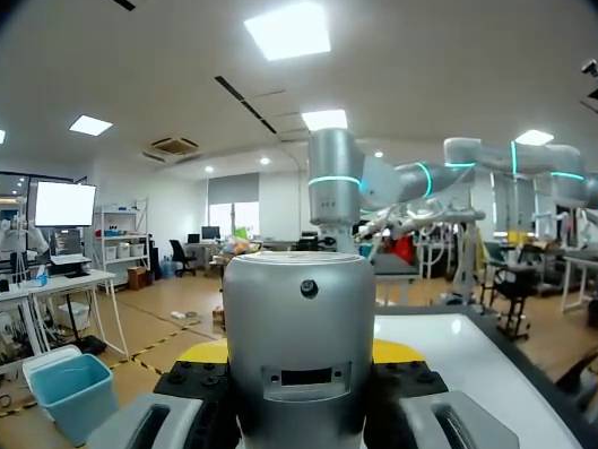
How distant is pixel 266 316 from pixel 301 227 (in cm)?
499.8

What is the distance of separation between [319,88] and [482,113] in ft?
7.428

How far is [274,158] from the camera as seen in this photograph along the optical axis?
471.2 cm

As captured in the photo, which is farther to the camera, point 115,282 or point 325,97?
point 115,282

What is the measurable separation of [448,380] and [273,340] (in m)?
0.472

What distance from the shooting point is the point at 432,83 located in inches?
78.61

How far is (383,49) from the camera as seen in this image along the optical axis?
5.314ft

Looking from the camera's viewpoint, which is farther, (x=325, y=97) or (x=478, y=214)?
(x=325, y=97)

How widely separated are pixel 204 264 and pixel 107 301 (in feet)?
8.714

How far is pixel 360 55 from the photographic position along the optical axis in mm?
1771

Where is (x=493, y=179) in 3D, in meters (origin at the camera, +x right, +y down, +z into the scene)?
(3.950, -0.998, 3.642)

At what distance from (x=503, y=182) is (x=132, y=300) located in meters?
6.958

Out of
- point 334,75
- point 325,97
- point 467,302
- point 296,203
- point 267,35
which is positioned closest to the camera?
point 267,35

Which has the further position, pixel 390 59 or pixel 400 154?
pixel 400 154

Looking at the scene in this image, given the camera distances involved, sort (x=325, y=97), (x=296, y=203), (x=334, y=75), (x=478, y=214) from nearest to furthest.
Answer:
(x=478, y=214)
(x=334, y=75)
(x=325, y=97)
(x=296, y=203)

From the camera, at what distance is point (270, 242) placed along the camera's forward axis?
5161mm

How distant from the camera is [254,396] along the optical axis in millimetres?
63

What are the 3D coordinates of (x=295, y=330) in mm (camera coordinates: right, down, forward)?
(-1, 31, 64)

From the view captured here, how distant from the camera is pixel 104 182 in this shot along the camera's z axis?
339.0cm

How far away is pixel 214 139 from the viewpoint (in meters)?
3.728

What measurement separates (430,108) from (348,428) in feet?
11.264

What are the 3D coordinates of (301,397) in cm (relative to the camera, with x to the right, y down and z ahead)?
(0.0, 5.4, 6.1)

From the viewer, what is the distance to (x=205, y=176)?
5.506 meters
